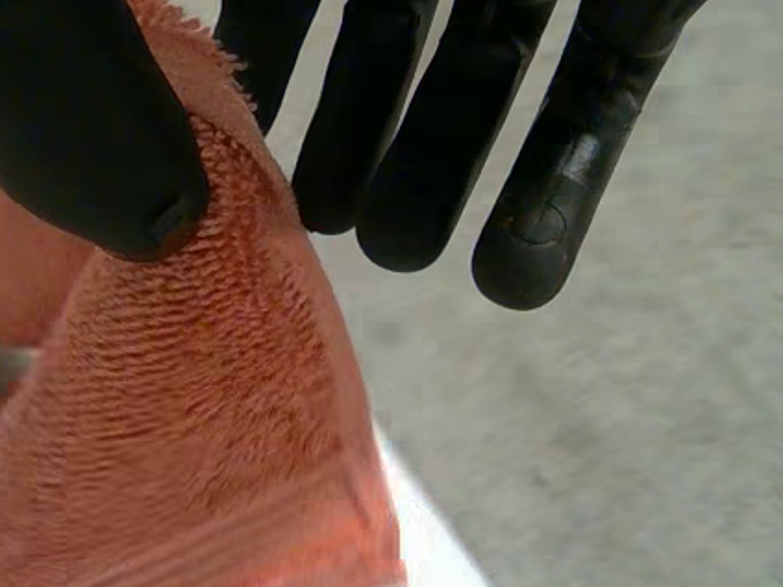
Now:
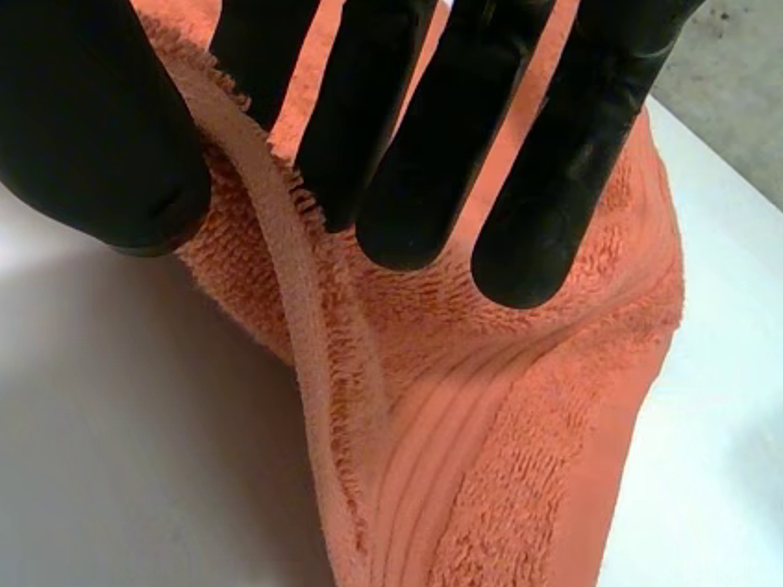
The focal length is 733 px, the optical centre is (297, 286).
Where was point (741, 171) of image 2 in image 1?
[395, 448]
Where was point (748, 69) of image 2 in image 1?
[404, 372]
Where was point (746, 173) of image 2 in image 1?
[399, 451]
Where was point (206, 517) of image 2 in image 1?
out of view
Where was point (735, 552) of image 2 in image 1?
out of view
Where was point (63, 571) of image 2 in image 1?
out of view
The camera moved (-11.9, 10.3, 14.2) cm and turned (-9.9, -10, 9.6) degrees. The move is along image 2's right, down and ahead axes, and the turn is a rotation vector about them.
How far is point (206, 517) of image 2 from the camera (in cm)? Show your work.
Same point in image 1: out of view, so can't triangulate
Depth ≈ 15.1 cm
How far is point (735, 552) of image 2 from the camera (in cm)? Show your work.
Same point in image 1: out of view, so can't triangulate
Depth ≈ 23.9 cm
